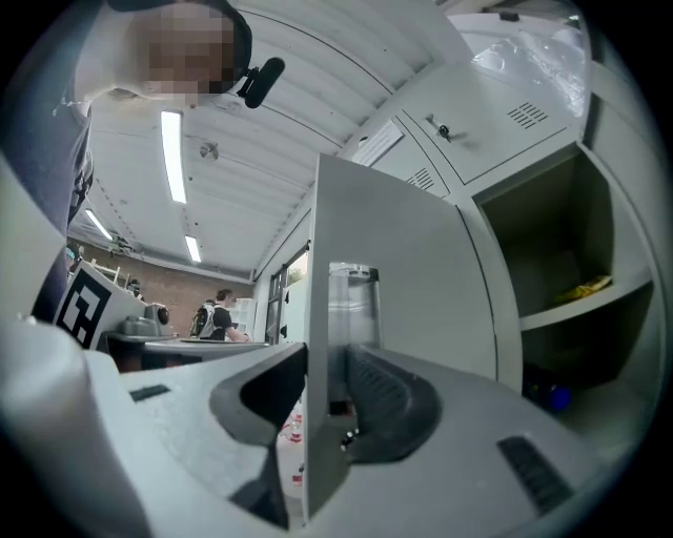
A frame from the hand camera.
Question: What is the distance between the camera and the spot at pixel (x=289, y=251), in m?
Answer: About 3.00 metres

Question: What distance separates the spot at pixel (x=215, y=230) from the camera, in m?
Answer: About 2.64 metres

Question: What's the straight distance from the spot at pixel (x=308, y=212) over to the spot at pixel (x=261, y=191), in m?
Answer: About 0.72 metres

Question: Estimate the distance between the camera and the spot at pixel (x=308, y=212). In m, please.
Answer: About 2.12 metres

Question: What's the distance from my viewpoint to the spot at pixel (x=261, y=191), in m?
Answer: About 1.94 metres

